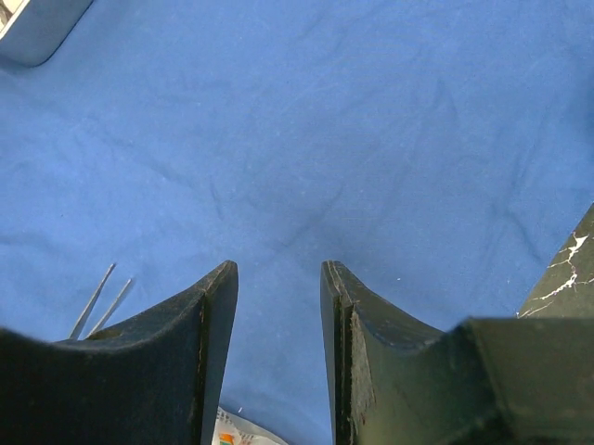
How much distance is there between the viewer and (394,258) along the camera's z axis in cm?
25.2

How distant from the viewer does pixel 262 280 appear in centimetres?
26.7

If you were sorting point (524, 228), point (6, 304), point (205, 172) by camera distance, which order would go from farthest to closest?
point (6, 304) → point (205, 172) → point (524, 228)

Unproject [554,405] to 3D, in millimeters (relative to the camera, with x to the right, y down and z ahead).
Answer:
(21, 15, 29)

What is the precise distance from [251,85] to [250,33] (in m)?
0.040

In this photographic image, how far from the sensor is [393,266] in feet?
0.828

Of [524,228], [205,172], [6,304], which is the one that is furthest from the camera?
[6,304]

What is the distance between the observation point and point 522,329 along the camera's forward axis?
0.034m

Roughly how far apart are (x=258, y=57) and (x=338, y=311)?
0.229m

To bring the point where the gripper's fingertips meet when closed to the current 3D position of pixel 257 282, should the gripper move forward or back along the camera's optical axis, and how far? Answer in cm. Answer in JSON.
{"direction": "forward", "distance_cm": 11.8}

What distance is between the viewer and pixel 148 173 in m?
0.284

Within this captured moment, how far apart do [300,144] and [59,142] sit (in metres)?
0.200

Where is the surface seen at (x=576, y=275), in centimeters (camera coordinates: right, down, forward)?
(18.7, 3.3, 24.1)

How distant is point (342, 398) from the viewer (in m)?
0.100

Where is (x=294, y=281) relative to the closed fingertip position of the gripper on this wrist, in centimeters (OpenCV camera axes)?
(0.6, 2.3, 11.4)

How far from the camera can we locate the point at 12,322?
298 millimetres

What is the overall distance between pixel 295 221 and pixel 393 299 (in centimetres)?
8.8

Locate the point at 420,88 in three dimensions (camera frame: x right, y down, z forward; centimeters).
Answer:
(8.6, -9.6, 25.3)

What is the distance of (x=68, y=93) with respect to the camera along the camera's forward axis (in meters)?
0.297

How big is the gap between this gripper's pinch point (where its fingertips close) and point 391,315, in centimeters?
7.0

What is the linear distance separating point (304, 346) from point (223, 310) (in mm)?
153

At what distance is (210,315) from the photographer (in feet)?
0.336

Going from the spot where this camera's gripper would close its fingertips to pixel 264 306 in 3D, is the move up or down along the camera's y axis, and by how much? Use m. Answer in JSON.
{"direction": "down", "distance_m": 0.042}

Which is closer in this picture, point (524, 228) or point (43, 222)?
point (524, 228)

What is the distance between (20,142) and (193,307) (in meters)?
0.308

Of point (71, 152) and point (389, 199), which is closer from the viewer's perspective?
point (389, 199)

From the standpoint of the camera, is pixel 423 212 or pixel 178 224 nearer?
pixel 423 212
